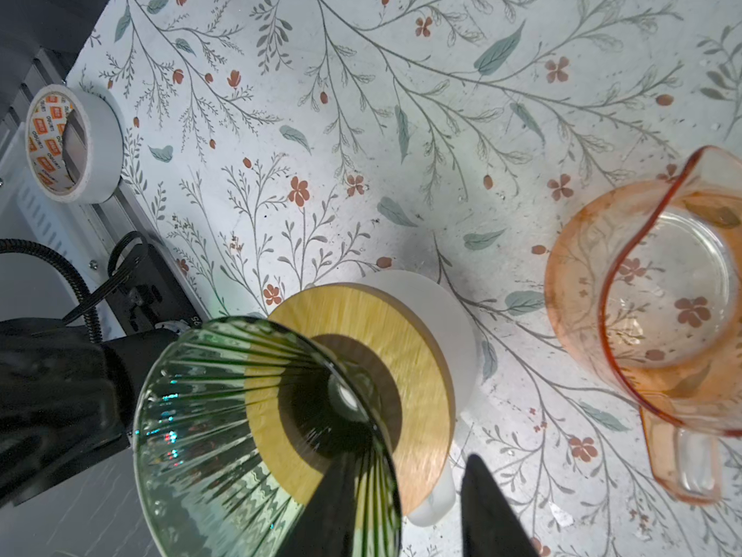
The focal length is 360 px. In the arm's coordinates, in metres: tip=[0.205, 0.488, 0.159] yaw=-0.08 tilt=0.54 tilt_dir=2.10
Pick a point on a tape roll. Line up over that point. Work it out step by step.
Tape roll: at (72, 143)
Spot straight below the gripper: (446, 400)
Gap right in the picture ≈ -0.383 m
Gap up in the picture ≈ 0.153 m
Picture right, in the arm's axes = (cos(yaw), sin(yaw)) = (cos(-0.08), sin(-0.08)) = (0.997, -0.080)
Picture up, in the arm's axes = (-sin(yaw), cos(yaw)) = (0.080, 0.997)
Move = gap right × picture right + gap up × picture up = -0.383 × (0.997, -0.080) + 0.153 × (0.080, 0.997) = (-0.370, 0.183) m
Target = tip + move = (0.205, 0.488) + (-0.370, 0.183) = (-0.165, 0.671) m
Distance to move = √((-0.370)² + 0.183²) = 0.413 m
Lined up already (within 0.02 m)? 0.413 ≥ 0.02, so no
